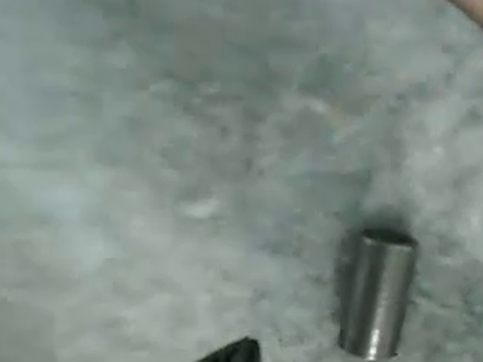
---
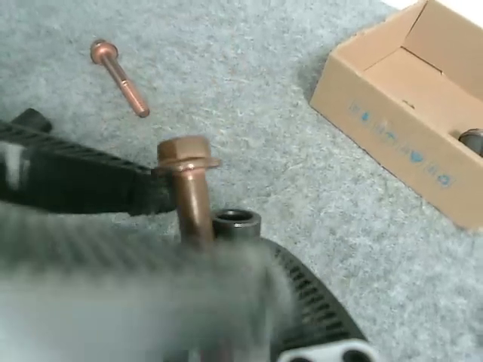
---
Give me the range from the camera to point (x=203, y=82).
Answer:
roughly 275 millimetres
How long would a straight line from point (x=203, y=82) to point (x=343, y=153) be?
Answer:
roughly 125 millimetres
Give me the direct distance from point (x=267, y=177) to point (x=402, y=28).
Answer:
roughly 206 millimetres
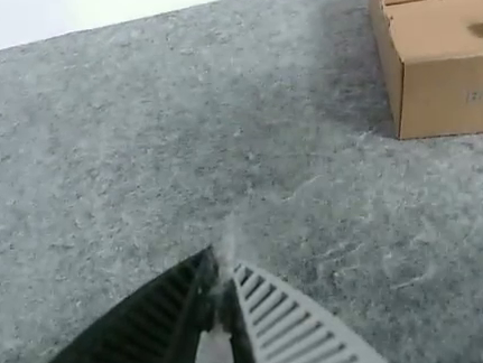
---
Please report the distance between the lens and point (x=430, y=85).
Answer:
roughly 251 millimetres
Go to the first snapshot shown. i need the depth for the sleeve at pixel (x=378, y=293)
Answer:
roughly 172 millimetres
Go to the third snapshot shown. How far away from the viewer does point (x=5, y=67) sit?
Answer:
roughly 425 millimetres
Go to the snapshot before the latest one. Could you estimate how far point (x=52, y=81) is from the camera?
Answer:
roughly 249 millimetres
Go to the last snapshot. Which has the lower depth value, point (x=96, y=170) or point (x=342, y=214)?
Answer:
point (x=342, y=214)
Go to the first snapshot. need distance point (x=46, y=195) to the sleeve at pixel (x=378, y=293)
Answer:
roughly 105 millimetres
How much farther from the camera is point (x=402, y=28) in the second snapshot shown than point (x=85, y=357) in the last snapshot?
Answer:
224 millimetres
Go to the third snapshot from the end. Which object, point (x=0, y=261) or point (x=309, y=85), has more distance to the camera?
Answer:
point (x=0, y=261)
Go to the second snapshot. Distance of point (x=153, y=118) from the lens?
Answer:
roughly 245 millimetres
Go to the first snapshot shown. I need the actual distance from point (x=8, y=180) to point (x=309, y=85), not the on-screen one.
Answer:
roughly 98 millimetres
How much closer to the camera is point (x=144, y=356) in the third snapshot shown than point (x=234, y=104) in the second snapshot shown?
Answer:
173 millimetres
